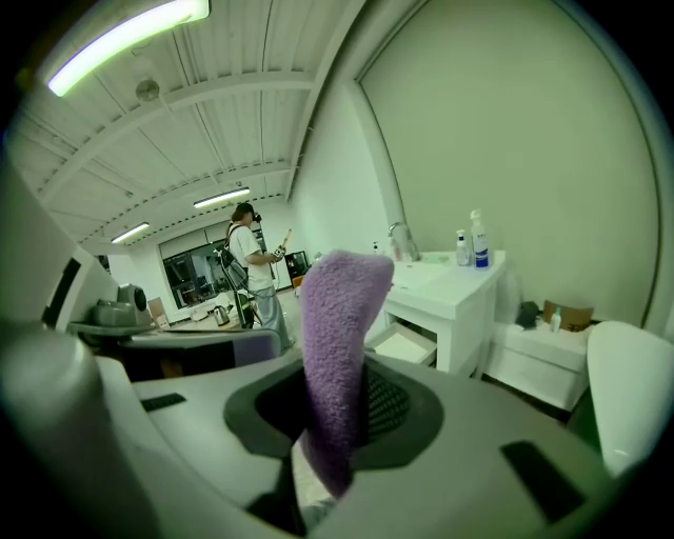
Query: Based on this photo, what's the distance between the point at (462,303) and the point at (240,148) in m? Just the number.
Result: 3.19
Query: Let me know whether the point at (423,198) is farther from the camera than 0.78 metres.
Result: yes
Query: I want to know how far the point at (355,181) is from the camera. Measure in m. Just the number.
Result: 1.39
Query: depth from camera for the point at (462,303)
Measure in m. Just the number.
Result: 0.35
